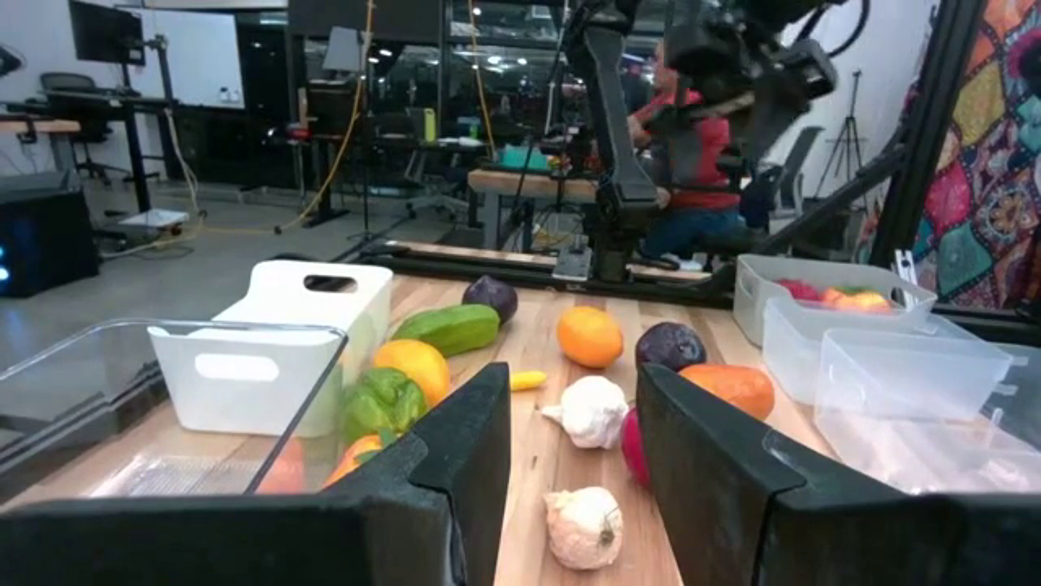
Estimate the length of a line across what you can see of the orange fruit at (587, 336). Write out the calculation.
Actual size ~ 6.6 cm
Opposite edges: (557, 336), (622, 336)
Apparent size = 622 - 557 = 65 px
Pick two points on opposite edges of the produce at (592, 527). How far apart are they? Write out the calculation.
Actual size ~ 4.3 cm
Opposite edges: (548, 535), (622, 523)
Apparent size = sqrt((622 - 548)**2 + (535 - 523)**2) = 75 px
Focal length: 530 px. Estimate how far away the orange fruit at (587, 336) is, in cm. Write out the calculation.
Depth = focal length * actual size / apparent size = 530 * 6.6 / 65 = 53.8 cm
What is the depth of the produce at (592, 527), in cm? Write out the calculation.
Depth = focal length * actual size / apparent size = 530 * 4.3 / 75 = 30.4 cm
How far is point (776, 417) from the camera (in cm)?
47.2
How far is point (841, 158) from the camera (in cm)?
382.5
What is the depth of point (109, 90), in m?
3.521
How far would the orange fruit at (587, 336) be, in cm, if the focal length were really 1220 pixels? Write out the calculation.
Depth = focal length * actual size / apparent size = 1220 * 6.6 / 65 = 123.9 cm
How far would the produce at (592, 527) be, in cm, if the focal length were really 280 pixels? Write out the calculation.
Depth = focal length * actual size / apparent size = 280 * 4.3 / 75 = 16.1 cm
